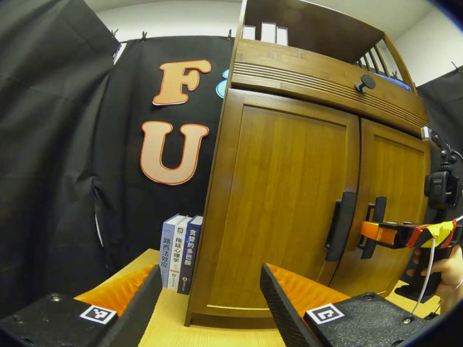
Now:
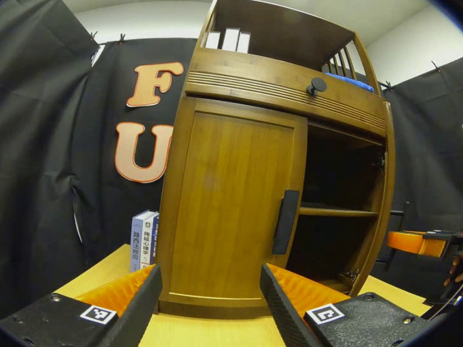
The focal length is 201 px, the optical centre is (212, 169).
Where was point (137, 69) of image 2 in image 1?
[162, 67]
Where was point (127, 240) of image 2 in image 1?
[155, 246]
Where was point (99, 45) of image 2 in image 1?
[121, 43]
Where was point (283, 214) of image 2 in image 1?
[340, 218]
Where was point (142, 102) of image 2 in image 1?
[169, 100]
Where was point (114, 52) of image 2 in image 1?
[137, 50]
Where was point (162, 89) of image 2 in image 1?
[190, 87]
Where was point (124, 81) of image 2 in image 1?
[149, 79]
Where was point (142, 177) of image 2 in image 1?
[170, 179]
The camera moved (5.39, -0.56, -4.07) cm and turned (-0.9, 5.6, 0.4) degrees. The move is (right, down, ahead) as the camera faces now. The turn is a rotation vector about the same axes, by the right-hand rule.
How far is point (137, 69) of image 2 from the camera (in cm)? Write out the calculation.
Same point in image 1: (162, 67)
Lens distortion: too large to triangulate
Depth by eye ≈ 90.1 cm
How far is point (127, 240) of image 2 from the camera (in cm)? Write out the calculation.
Same point in image 1: (155, 246)
Lens distortion: too large to triangulate
Depth by eye ≈ 90.5 cm
